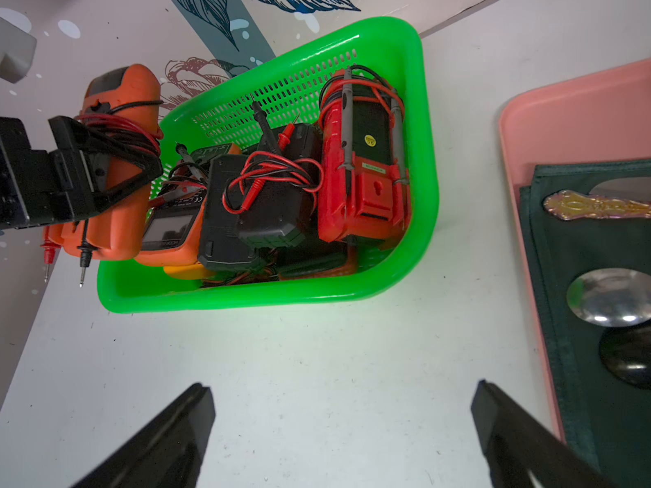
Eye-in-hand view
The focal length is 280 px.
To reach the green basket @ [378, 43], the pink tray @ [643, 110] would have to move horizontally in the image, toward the left.
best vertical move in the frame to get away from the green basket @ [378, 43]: down
